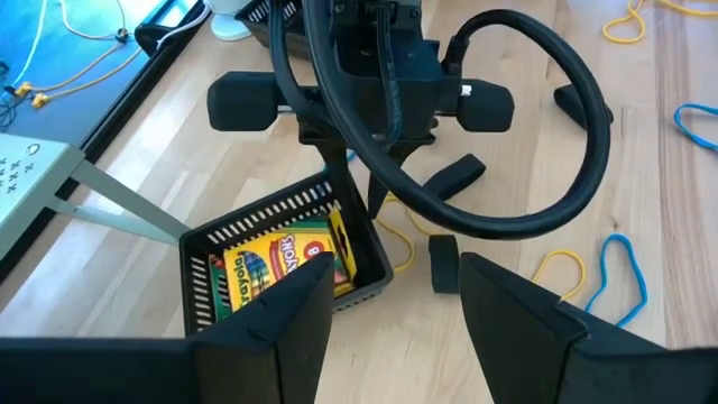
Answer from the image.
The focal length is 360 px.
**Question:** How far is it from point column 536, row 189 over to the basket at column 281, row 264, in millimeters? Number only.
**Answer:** 228

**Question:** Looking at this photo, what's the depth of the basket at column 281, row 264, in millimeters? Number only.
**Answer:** 305

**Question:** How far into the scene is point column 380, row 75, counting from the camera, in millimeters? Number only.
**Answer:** 166

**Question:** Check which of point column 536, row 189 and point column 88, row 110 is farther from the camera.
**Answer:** point column 88, row 110

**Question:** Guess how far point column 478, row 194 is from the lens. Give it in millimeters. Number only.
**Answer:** 323

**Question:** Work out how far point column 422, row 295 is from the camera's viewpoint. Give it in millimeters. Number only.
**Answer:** 289

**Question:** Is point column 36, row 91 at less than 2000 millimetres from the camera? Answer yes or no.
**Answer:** no

